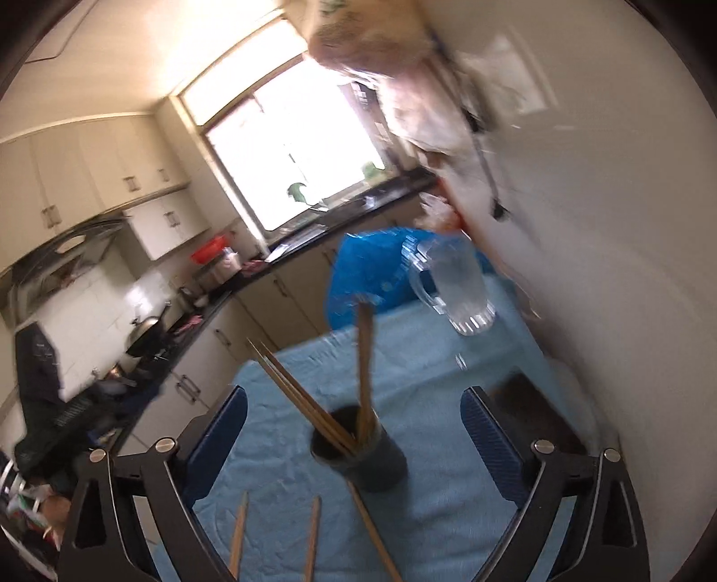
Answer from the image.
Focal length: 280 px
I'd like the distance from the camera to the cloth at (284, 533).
27.2 cm
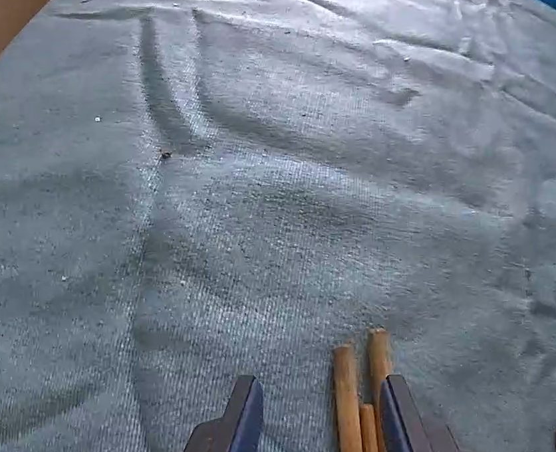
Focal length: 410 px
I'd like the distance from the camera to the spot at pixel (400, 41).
23.0 cm
